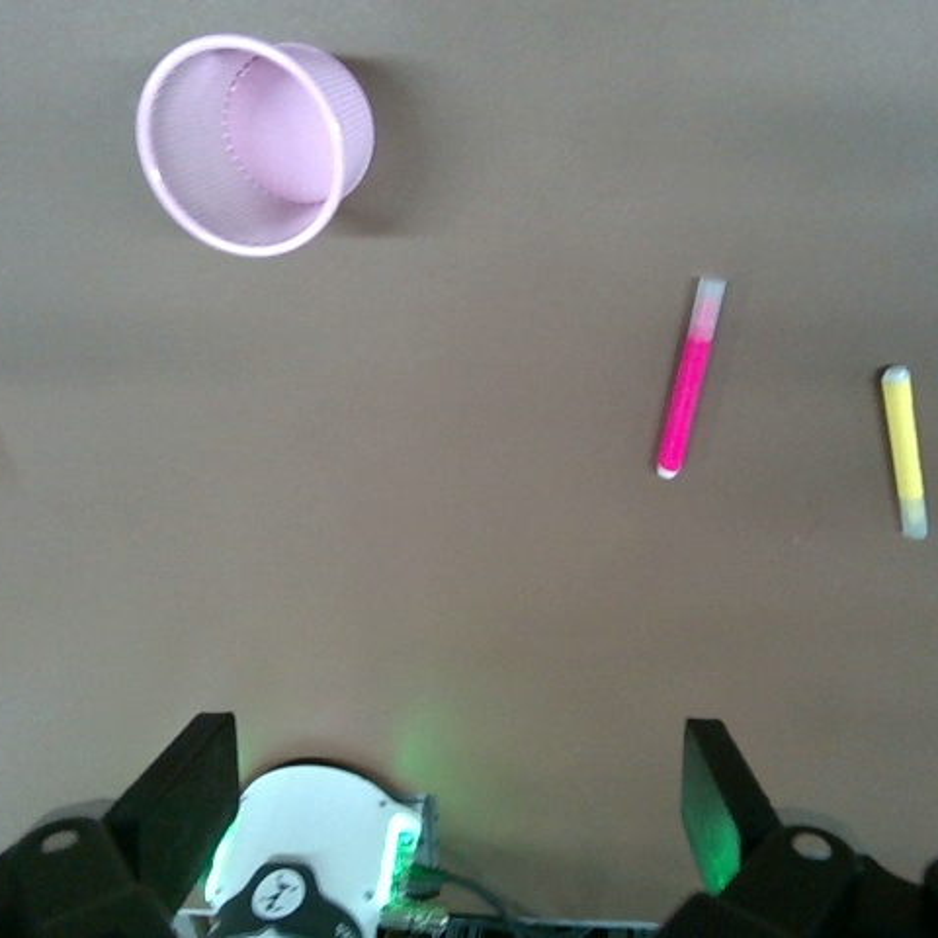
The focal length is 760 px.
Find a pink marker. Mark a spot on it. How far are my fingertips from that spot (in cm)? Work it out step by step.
Where the fingertips would meet: at (459, 763), depth ≈ 16.4 cm
Pink marker: at (686, 389), depth ≈ 47.3 cm
Ahead = object depth − fingertip depth = 47.3 − 16.4 = 30.9 cm
Right of the fingertips ≈ 12.2 cm
Down from the fingertips ≈ -11.7 cm
Straight-line distance = √(ahead² + right² + down²) = √(30.9² + 12.2² + (-11.7)²) = 35.2 cm
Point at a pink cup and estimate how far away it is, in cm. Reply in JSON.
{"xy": [256, 135], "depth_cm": 40.9}
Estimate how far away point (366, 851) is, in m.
0.64
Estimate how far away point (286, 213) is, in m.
0.40
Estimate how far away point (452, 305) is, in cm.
45.9
